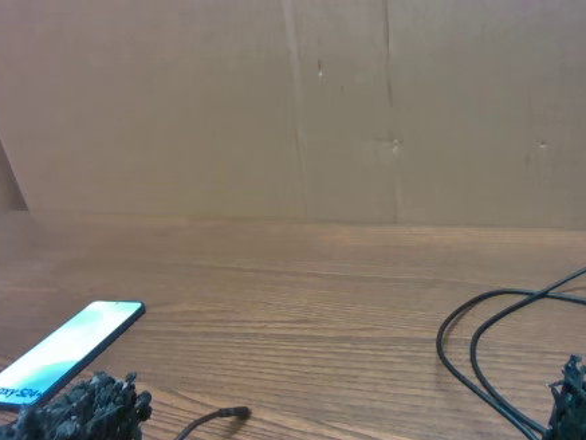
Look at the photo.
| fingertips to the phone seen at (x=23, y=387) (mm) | 429 |
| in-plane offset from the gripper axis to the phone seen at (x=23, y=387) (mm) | left 295, down 213 |
